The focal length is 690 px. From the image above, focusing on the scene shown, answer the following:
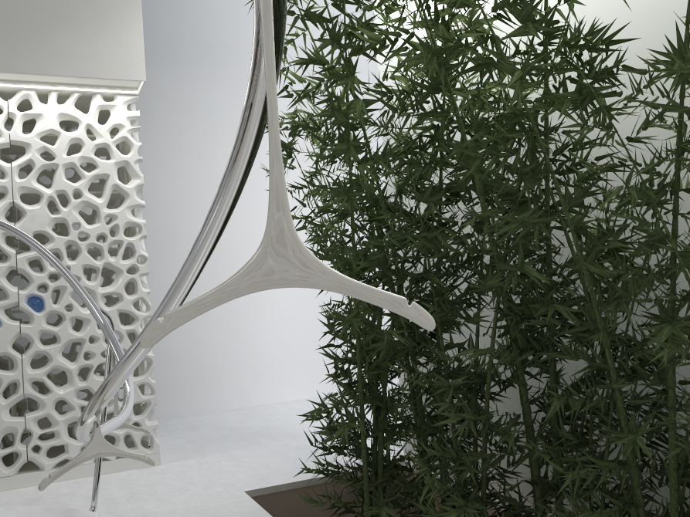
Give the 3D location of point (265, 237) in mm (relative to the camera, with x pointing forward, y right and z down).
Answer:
(963, -112, -30)

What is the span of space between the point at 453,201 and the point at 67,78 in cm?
348

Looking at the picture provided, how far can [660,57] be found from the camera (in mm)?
3022

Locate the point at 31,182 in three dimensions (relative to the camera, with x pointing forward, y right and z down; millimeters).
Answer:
(5420, -2475, -600)

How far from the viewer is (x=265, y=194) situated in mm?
8600

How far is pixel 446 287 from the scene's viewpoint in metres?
3.33

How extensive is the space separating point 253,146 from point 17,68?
14.0ft

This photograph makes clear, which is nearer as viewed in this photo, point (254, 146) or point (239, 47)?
point (254, 146)

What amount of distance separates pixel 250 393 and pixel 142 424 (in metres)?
2.78

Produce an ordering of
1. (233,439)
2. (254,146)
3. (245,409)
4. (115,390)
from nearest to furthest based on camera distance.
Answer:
(254,146)
(115,390)
(233,439)
(245,409)

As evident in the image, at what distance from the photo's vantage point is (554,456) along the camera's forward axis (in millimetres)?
2799

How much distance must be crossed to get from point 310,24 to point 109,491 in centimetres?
636

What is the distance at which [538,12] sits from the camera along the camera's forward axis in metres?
2.99

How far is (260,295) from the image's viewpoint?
27.8ft

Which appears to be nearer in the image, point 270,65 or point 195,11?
point 270,65

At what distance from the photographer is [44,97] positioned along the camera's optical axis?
570 cm

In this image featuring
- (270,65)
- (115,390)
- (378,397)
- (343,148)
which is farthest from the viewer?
(378,397)

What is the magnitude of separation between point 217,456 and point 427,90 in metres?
4.06

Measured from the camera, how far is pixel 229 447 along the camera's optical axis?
619 centimetres

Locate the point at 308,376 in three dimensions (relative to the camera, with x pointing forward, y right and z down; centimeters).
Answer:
(868, -46, 150)

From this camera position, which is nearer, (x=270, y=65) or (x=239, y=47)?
(x=270, y=65)

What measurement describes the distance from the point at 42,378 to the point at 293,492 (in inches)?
86.6

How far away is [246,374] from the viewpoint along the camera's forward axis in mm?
8349
